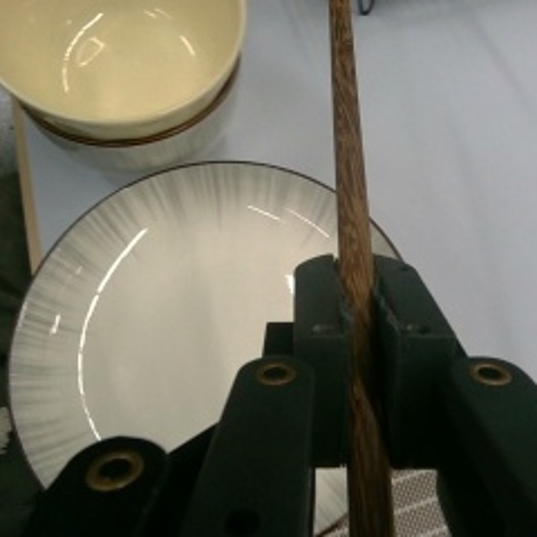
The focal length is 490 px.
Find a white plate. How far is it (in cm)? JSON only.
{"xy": [162, 285], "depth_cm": 25.0}
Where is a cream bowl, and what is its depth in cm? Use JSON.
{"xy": [115, 66], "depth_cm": 26.7}
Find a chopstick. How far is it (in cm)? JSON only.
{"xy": [370, 466], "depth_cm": 8.0}
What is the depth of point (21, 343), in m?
0.211
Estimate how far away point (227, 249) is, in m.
0.258
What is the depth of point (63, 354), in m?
0.225
